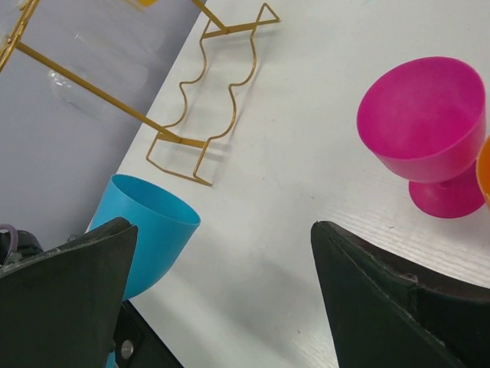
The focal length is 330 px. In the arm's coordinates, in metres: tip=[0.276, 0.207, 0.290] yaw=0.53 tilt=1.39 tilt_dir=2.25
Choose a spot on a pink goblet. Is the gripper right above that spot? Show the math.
Pink goblet: at (420, 115)
Spot straight below the gripper: (390, 295)
Error right in the picture ≈ 0.080 m
Error up in the picture ≈ 0.129 m
Picture right, in the arm's axes = (cos(yaw), sin(yaw)) = (cos(0.53), sin(0.53)) = (0.863, 0.506)
Picture up, in the arm's axes = (-sin(yaw), cos(yaw)) = (-0.506, 0.863)
Move = error right · picture right + error up · picture up = 0.080 · (0.863, 0.506) + 0.129 · (-0.506, 0.863) = (0.004, 0.152) m
Goal = tip + move = (0.276, 0.207) + (0.004, 0.152) = (0.280, 0.359) m
Length of the move = √(0.004² + 0.152²) = 0.152 m
Lined up (within 0.02 m)? 0.152 ≥ 0.02, so no
